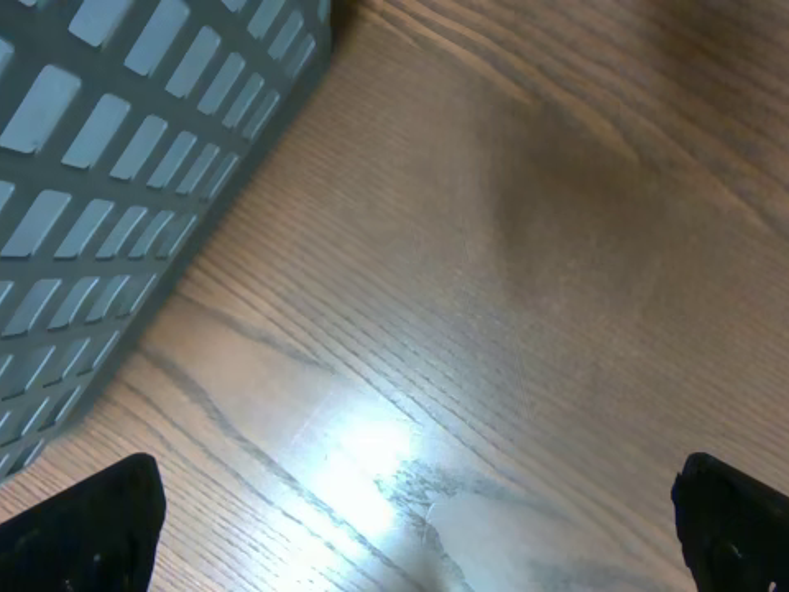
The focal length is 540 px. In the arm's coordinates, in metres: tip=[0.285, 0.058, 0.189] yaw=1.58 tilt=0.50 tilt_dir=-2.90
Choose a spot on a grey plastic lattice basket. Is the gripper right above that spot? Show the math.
Grey plastic lattice basket: pixel (86, 115)
Spot straight below the gripper: (457, 369)
Offset right in the image ≈ -0.106 m
Offset up in the image ≈ 0.091 m
Image right, in the arm's axes = (cos(yaw), sin(yaw)) = (cos(1.58), sin(1.58)) = (-0.009, 1.000)
Image up, in the arm's axes = (-sin(yaw), cos(yaw)) = (-1.000, -0.009)
Move = offset right · image right + offset up · image up = -0.106 · (-0.009, 1.000) + 0.091 · (-1.000, -0.009) = (-0.090, -0.107) m
New position = tip + move = (0.285, 0.058) + (-0.090, -0.107) = (0.195, -0.049) m
Length of the move = √((-0.090)² + (-0.107)²) = 0.140 m
Lined up (within 0.02 m)? 0.140 ≥ 0.02, so no
